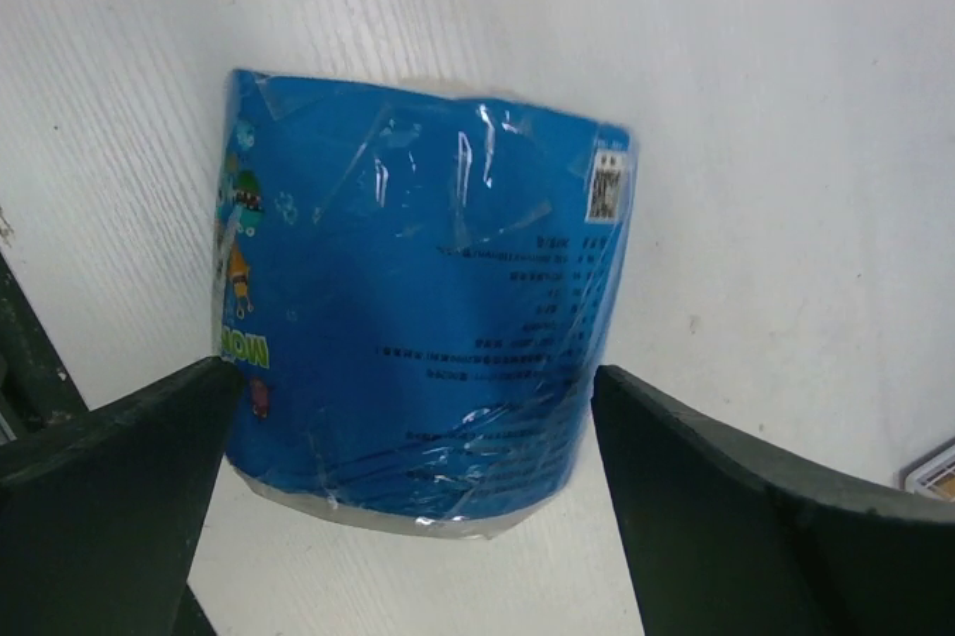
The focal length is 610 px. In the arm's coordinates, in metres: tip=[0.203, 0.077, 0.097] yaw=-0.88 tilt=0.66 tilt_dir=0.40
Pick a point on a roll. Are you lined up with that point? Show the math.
Roll: pixel (416, 298)
Spot straight below the gripper: (411, 374)
Offset right in the picture ≈ -0.002 m
Offset up in the picture ≈ 0.023 m
Picture right, in the arm's axes = (cos(yaw), sin(yaw)) = (cos(-0.88), sin(-0.88)) = (0.637, -0.771)
Picture up, in the arm's axes = (-sin(yaw), cos(yaw)) = (0.771, 0.637)
Move = offset right × picture right + offset up × picture up = -0.002 × (0.637, -0.771) + 0.023 × (0.771, 0.637) = (0.016, 0.016) m
Goal = tip + move = (0.203, 0.077) + (0.016, 0.016) = (0.219, 0.093) m
Distance to move = √(0.016² + 0.016²) = 0.023 m
Lined up (within 0.02 m)? 0.023 ≥ 0.02, so no
